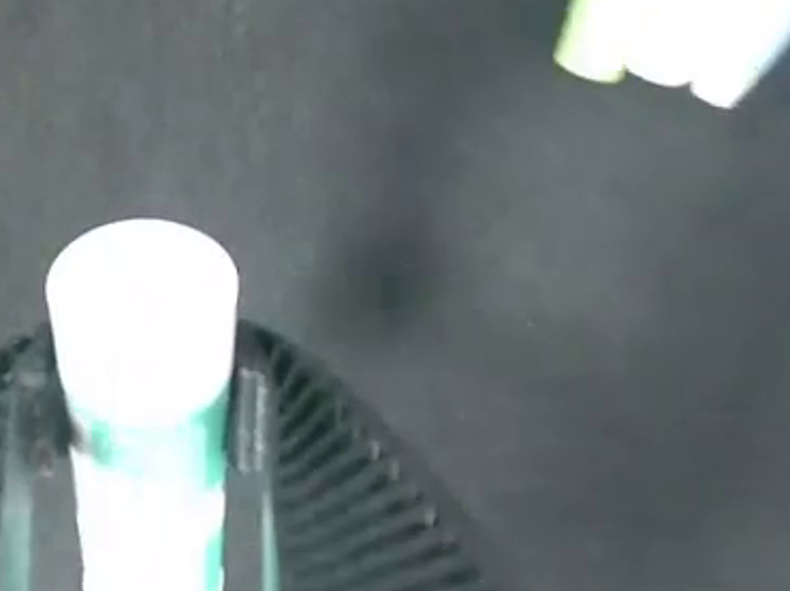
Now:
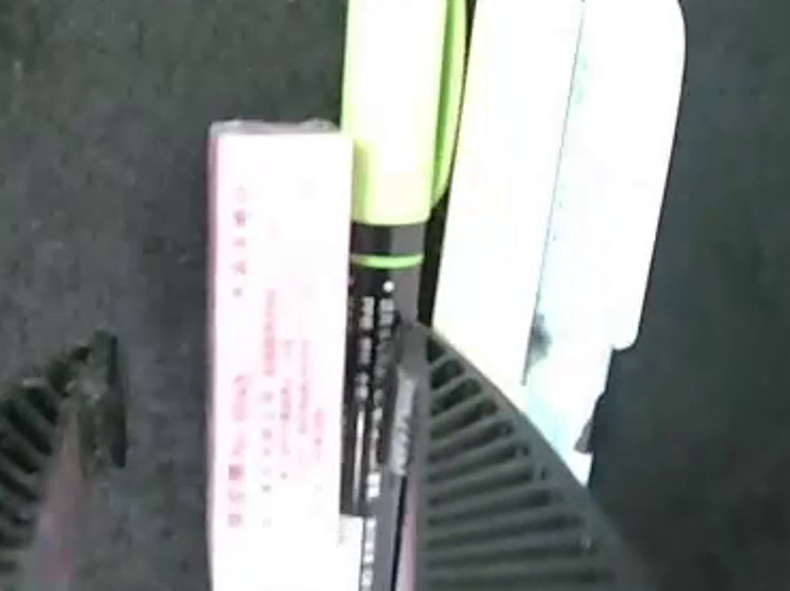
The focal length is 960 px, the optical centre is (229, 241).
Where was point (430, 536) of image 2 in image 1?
on the gripper
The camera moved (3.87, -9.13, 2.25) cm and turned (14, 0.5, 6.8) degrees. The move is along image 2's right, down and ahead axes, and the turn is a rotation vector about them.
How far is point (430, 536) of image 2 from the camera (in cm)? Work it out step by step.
Match in image 1: it moves with the camera, so can't triangulate
Depth by eye: about 9.4 cm
